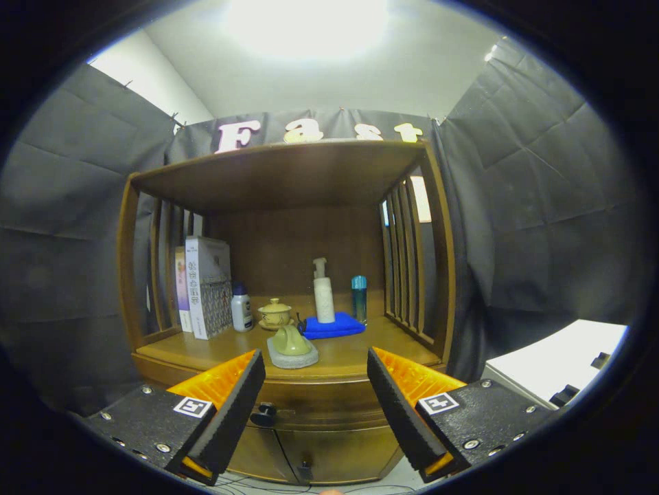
what depth is the countertop stand books at (x=206, y=285) at
In cm, please. Round it.

about 43 centimetres

Give me the range from the camera to the teal bottle at (x=359, y=297). In cm, please. Round it.

about 52 centimetres

Measured from the camera, is the small yellow lidded pot at (x=275, y=313) farther than the closed drawer at (x=320, y=402)? (yes/no)

yes

What's the distance to the pump bottle at (x=323, y=292) from the camera position? In cm, please. Round it.

about 53 centimetres

Estimate depth: the blue cloth at (x=333, y=326). In cm, please. Round it.

about 46 centimetres

which is deeper the dark round knob at (x=263, y=414) or the white bottle at (x=241, y=308)

the white bottle

What's the distance to the wooden cabinet at (x=285, y=175) from the camera position? In cm, please. Round it.

about 41 centimetres

